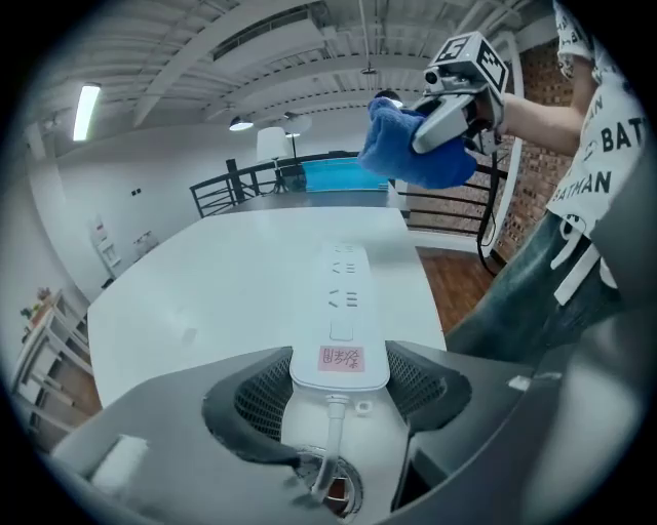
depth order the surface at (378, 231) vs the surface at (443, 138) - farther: surface at (378, 231)
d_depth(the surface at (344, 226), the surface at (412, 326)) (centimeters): 20
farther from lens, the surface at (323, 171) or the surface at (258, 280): surface at (323, 171)
